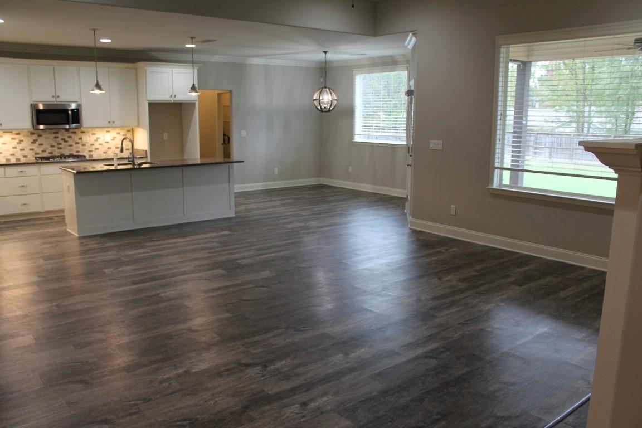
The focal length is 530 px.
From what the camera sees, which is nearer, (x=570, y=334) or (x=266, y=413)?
(x=266, y=413)

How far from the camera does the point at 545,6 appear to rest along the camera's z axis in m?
5.56

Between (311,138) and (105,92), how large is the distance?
14.5 ft

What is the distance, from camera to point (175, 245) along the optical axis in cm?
638

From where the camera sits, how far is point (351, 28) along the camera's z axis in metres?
7.13

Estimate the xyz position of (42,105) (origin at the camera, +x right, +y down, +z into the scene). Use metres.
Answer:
(-4.22, -1.65, 8.11)

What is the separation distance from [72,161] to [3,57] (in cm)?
177

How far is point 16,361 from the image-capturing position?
3393 mm

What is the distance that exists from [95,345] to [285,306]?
1.46m

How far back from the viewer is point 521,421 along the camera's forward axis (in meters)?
2.75

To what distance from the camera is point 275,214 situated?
830 centimetres

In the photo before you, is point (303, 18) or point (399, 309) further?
point (303, 18)

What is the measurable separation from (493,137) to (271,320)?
3587mm

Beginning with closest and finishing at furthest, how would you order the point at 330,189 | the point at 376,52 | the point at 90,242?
the point at 90,242
the point at 376,52
the point at 330,189

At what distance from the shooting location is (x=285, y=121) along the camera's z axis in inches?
440

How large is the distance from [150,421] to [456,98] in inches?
204

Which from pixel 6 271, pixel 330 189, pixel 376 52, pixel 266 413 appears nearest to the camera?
pixel 266 413

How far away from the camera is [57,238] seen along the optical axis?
22.0 ft

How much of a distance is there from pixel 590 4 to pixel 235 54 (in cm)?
632

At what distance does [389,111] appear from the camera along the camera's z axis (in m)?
10.2

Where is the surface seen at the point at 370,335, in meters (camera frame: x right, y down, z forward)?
(0.36, 0.87, 3.81)

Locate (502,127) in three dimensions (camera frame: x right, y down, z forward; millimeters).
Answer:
(2081, -991, 6113)

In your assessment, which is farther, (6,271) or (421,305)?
(6,271)
